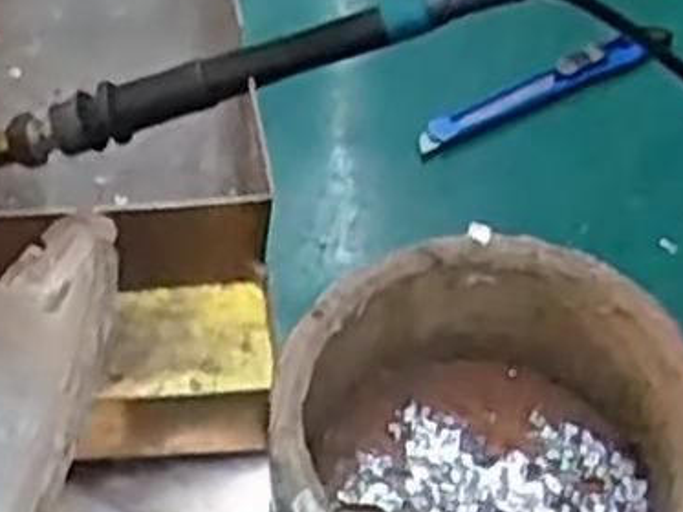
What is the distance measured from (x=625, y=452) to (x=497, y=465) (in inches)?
1.60

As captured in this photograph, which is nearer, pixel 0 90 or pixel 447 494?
pixel 447 494

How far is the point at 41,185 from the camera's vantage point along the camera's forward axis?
1.528 ft

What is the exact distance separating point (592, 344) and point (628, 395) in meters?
0.02

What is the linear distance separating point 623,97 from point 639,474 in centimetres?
19.5

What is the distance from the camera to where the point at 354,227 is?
47.6cm

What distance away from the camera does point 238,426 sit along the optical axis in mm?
392

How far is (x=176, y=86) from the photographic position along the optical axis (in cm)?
43.6

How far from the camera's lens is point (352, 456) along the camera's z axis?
1.313 ft

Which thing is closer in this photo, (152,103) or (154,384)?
(154,384)

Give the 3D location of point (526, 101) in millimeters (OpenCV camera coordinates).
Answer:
(76, -64, 533)

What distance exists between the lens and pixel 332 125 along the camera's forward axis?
0.51m

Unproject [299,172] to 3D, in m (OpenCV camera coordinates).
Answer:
(-0.016, -0.031, 0.478)

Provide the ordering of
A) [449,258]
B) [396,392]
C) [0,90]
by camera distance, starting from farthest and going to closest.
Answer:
[0,90] > [396,392] > [449,258]

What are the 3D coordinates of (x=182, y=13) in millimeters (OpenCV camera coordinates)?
(-68, -103, 546)

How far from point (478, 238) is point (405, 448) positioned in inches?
2.87

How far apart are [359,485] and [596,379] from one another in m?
0.08

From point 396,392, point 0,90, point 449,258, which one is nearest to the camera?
point 449,258

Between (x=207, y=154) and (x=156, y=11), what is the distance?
9.5cm

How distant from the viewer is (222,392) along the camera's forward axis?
382 mm

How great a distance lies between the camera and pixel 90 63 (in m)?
0.53

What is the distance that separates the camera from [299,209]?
0.47 m

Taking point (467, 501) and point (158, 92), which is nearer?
point (467, 501)
